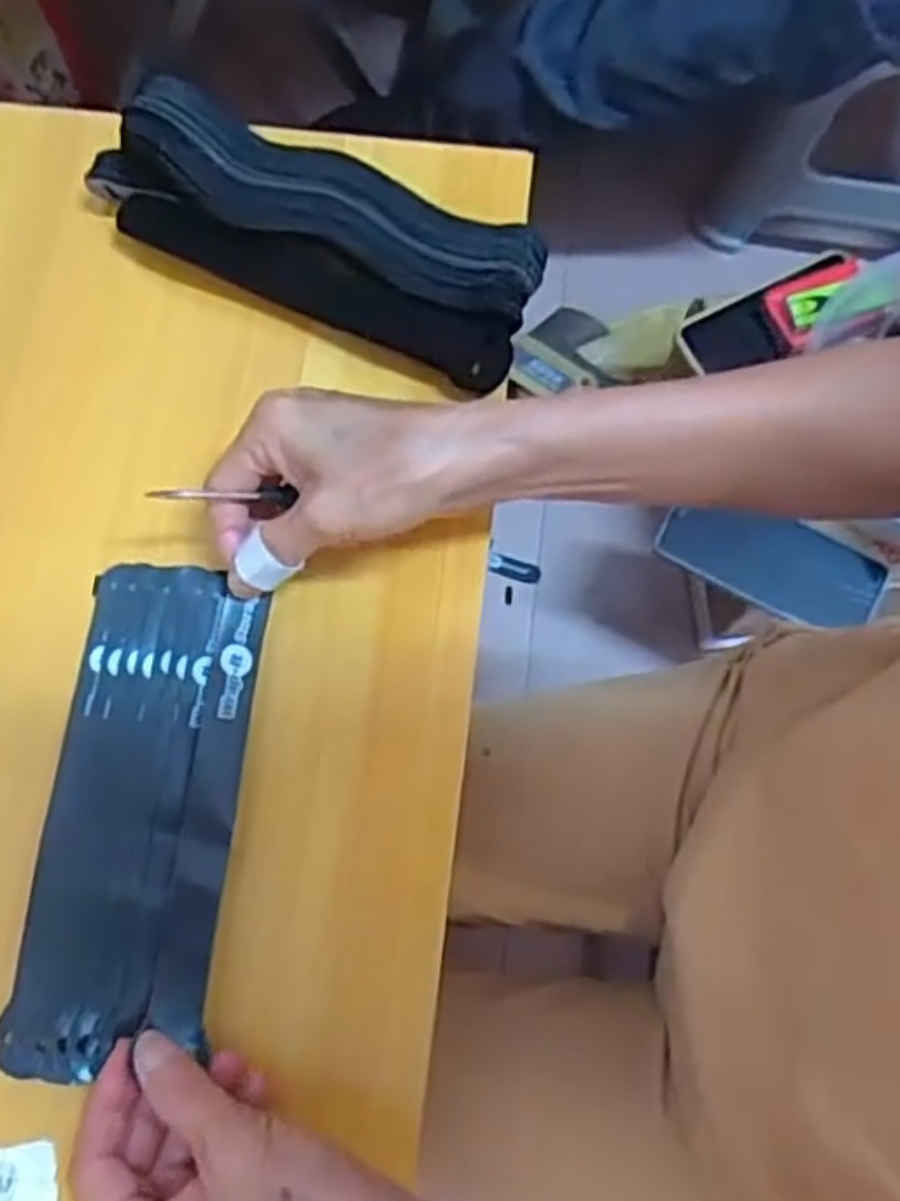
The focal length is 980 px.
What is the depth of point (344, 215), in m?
0.42
